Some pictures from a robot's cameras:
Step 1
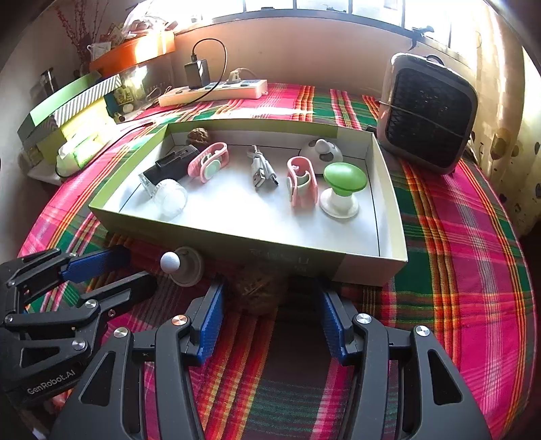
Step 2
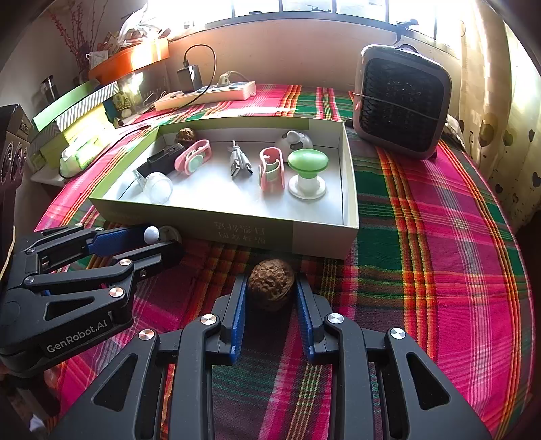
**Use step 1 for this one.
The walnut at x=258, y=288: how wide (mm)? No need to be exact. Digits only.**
28

